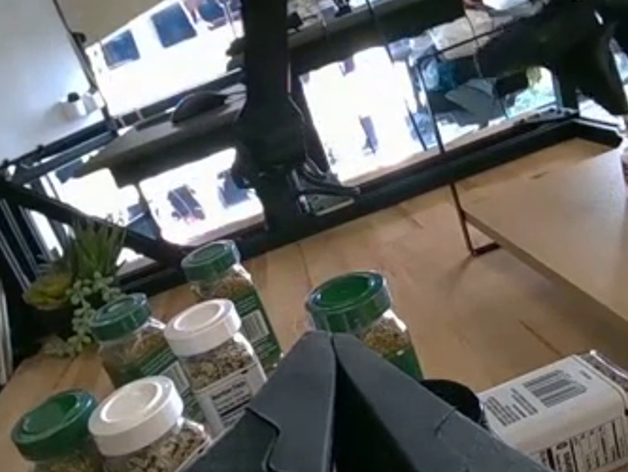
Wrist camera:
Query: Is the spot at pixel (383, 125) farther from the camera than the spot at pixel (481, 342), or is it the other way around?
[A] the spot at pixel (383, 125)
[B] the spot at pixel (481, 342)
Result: A
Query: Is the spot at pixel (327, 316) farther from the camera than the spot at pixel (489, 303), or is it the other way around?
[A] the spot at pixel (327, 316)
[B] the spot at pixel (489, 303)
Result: B
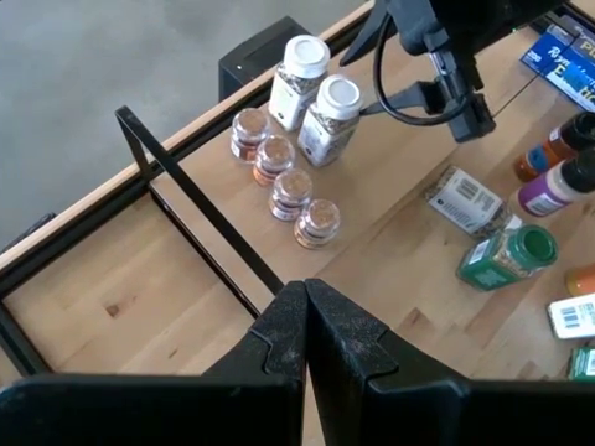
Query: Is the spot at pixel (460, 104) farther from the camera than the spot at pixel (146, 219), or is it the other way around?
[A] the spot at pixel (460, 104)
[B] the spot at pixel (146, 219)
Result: B
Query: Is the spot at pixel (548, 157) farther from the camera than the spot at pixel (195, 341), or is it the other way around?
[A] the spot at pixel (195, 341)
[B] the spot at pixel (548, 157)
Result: B
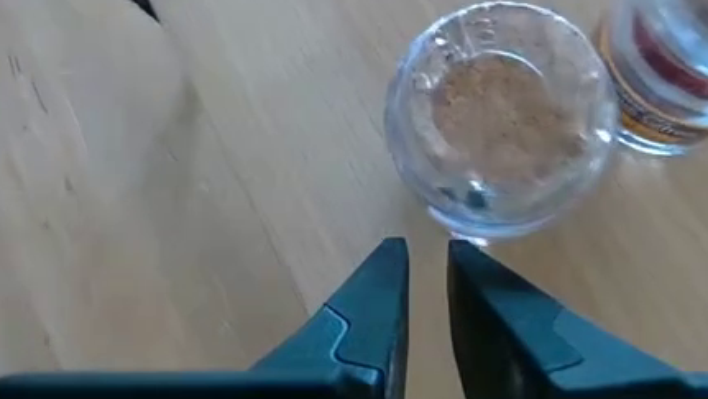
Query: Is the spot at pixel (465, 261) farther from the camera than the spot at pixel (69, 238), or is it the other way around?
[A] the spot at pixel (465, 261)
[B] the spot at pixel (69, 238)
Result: B
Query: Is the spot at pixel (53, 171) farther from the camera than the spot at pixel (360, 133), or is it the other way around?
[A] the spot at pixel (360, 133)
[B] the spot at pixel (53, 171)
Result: B
